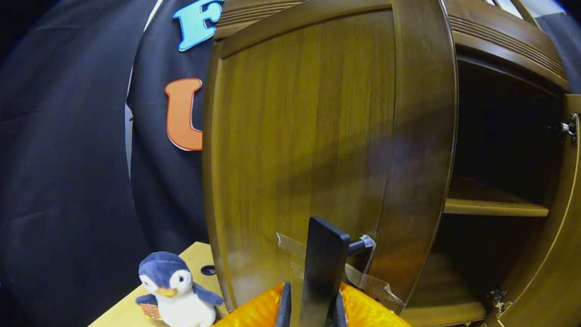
[request] How far away does the plush penguin at (175, 292) sit from the point where this was shot? (Unit: inches) Just the number.
[reply] 11.1
[request] How far away does the spot at (431, 281) sit from the point where this was shot? (Unit: inches) Just the number.
[reply] 15.5
[request] How far away does the spot at (219, 268) sit from the point where this was shot? (Unit: inches) Just the number.
[reply] 12.4
[request] How far away does the spot at (489, 292) sit from the point where this was shot? (Unit: inches) Just the number.
[reply] 9.7
[request] How far away does the spot at (385, 37) sit from the point where this was shot? (Unit: inches) Just the number.
[reply] 4.5
[request] How far away does the spot at (181, 81) sit from the point where this was shot? (Unit: inches) Just the number.
[reply] 26.4
